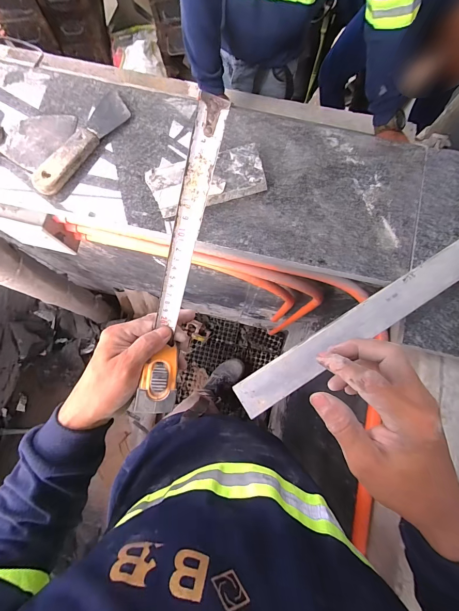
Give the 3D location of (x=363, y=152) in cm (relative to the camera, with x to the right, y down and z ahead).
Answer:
(18.5, -21.3, 40.7)

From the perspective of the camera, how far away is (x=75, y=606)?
0.601ft

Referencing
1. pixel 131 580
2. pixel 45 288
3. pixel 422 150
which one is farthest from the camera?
pixel 45 288

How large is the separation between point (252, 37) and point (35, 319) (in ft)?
4.324

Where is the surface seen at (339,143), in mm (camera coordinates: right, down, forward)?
(153, -226, 408)

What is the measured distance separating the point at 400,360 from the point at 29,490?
0.350 metres

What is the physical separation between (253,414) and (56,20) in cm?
207.9

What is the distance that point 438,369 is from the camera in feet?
1.238

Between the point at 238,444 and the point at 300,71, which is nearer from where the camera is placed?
the point at 238,444

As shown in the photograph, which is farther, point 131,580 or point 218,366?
point 218,366

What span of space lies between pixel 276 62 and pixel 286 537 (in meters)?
1.088

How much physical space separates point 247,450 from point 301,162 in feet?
1.268

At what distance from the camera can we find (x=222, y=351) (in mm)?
1467

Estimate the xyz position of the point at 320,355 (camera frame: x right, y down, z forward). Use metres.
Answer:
(0.075, 0.041, 0.244)

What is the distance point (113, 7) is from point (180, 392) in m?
2.414

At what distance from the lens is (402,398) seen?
20.9cm

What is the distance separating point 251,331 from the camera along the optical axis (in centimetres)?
146.8

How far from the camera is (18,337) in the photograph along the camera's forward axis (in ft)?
4.237

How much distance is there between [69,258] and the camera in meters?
0.951

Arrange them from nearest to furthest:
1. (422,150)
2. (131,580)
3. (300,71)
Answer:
(131,580)
(422,150)
(300,71)

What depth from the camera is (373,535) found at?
400 millimetres

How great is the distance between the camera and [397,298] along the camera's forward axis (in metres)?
0.343
